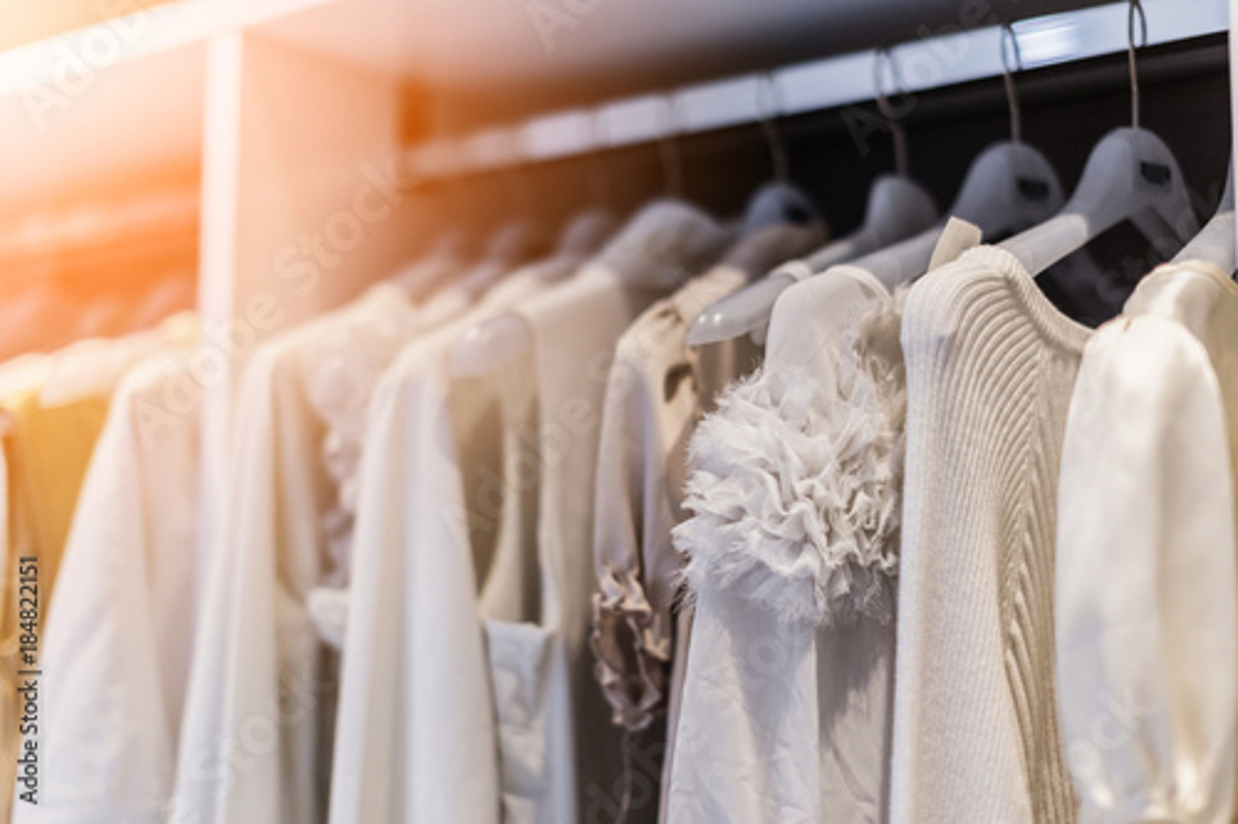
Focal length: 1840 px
Compute the real length of the ruffled flower detail at pixel 805,483. Give it in cm. Use a full sentence.

The longest measurement of the ruffled flower detail at pixel 805,483 is around 21.4 cm.

As seen in the photo, which lies farther from the camera: the garment sleeve at pixel 630,543 or the white shirt at pixel 793,570? Use a full sentence.

When the garment sleeve at pixel 630,543 and the white shirt at pixel 793,570 are compared by camera distance, the farther is the garment sleeve.

Is the ruffled flower detail at pixel 805,483 small enough across to fit a 30 cm opening? (Y/N)

Y

What's the spatial distance between the ruffled flower detail at pixel 805,483 and the white shirt at pixel 793,570? Give it in cm. Use a full sentence.

The Euclidean distance from the ruffled flower detail at pixel 805,483 to the white shirt at pixel 793,570 measures 5.4 cm.

